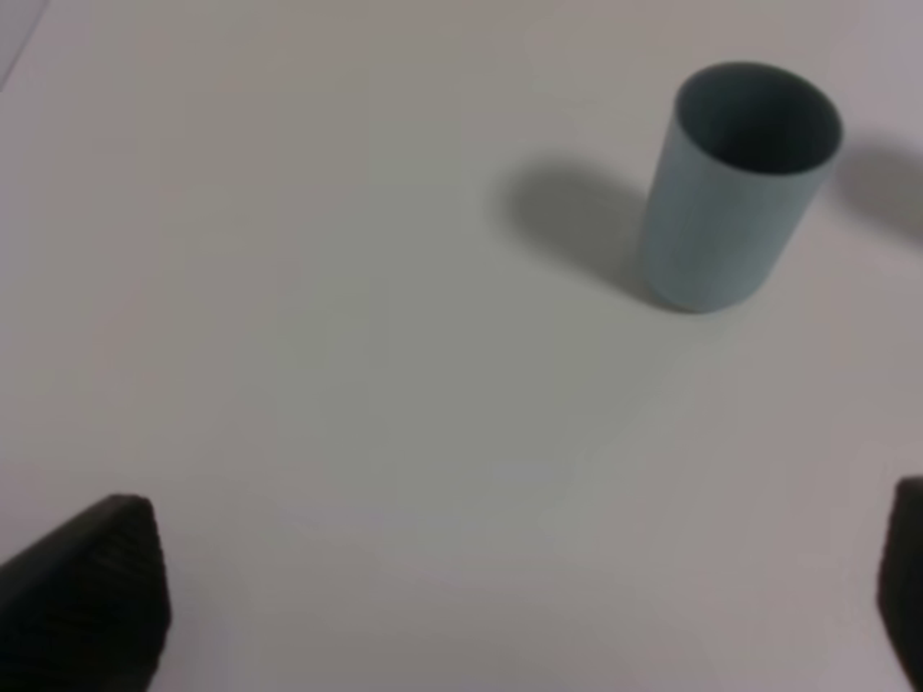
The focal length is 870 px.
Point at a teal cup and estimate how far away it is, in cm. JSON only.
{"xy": [739, 183], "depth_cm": 32.0}
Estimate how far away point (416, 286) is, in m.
0.388
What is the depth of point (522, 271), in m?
0.396
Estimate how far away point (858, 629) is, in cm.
29.9
